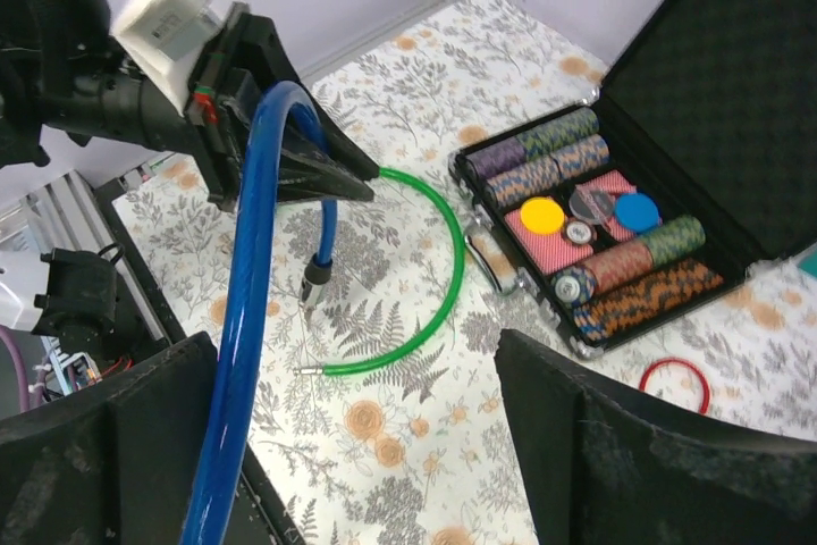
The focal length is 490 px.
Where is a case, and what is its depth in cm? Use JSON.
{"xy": [713, 102], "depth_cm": 53.2}
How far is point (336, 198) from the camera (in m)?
0.329
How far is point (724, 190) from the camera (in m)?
0.534
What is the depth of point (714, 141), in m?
0.536
